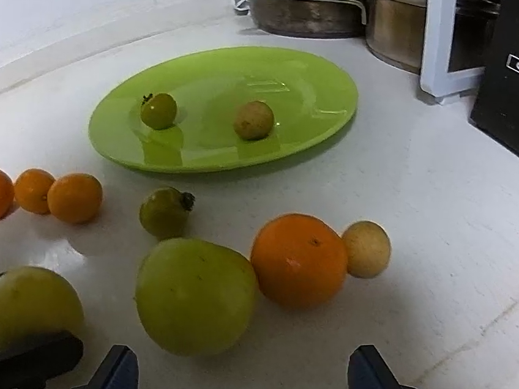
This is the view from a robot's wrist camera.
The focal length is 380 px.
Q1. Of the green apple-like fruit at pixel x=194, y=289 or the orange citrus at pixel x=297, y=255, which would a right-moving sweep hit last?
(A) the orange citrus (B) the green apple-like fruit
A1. A

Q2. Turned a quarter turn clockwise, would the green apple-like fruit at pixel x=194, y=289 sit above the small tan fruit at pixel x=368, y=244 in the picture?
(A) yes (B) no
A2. A

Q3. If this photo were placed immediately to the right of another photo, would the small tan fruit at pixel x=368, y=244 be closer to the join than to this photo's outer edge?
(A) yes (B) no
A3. B

